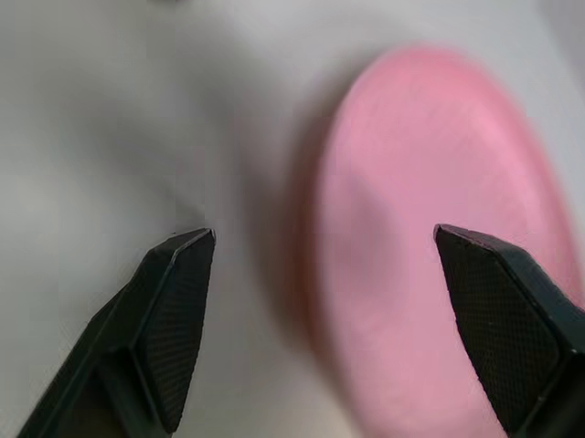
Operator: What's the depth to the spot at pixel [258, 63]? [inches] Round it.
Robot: It's 5 in away.
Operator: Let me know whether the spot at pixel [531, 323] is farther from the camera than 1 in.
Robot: yep
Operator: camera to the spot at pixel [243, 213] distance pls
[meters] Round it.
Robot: I'd estimate 0.11 m.
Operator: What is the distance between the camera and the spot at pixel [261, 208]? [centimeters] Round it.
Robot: It's 12 cm away.
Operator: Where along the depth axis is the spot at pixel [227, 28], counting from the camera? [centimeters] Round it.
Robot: 13 cm, roughly.
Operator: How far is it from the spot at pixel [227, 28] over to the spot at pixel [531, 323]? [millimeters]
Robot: Best guess: 124 mm.
